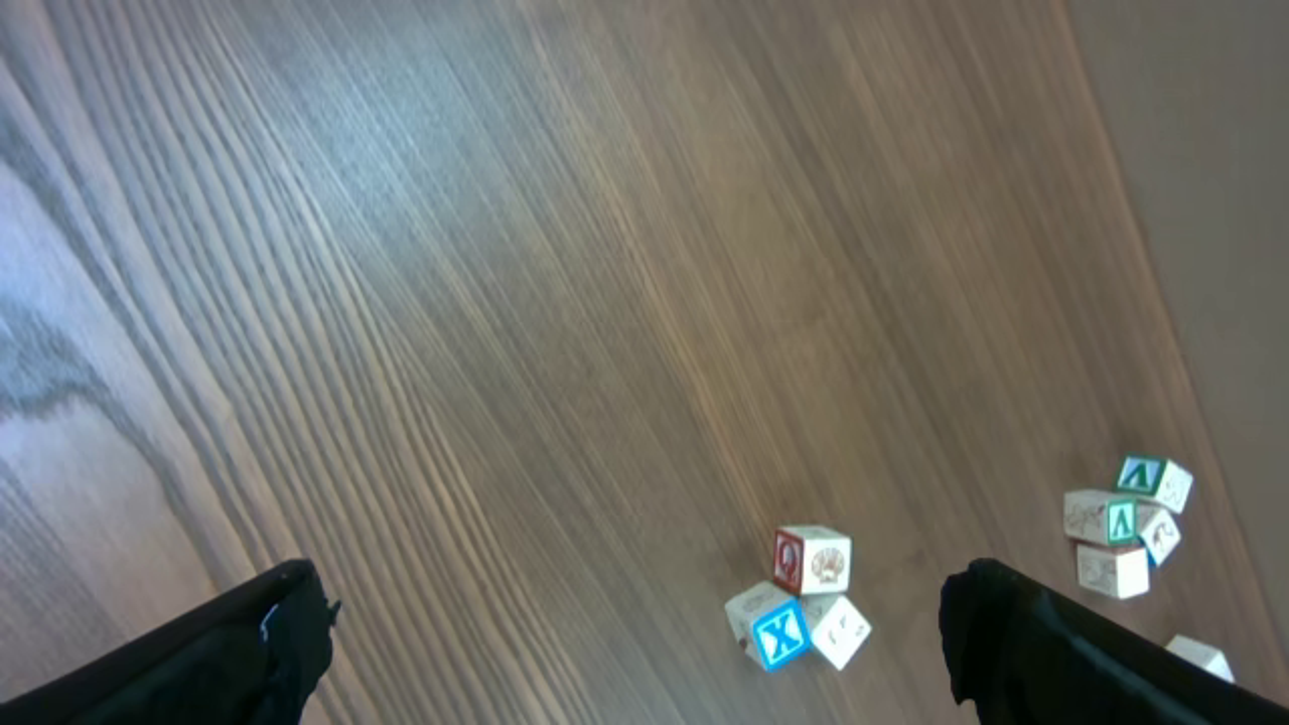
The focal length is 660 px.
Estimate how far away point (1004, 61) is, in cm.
44.1
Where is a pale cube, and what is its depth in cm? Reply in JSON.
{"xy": [1112, 566], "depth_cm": 43.7}
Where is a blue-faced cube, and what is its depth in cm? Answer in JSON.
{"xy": [1157, 480], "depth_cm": 45.2}
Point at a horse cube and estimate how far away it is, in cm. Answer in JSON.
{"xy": [768, 621], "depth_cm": 34.0}
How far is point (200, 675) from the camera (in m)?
0.07
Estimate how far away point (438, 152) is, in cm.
31.4
